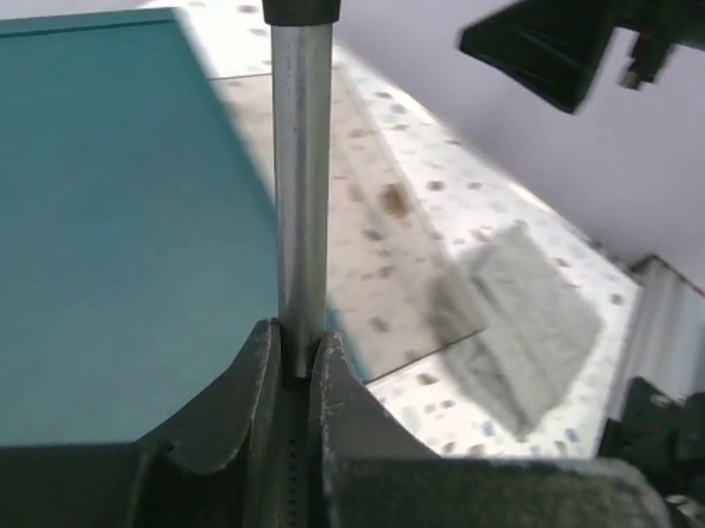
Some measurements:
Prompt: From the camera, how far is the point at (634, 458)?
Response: 0.572 m.

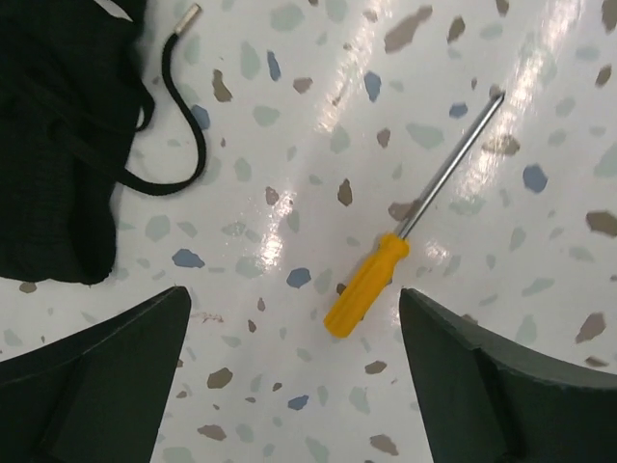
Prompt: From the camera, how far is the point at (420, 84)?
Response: 0.207 m.

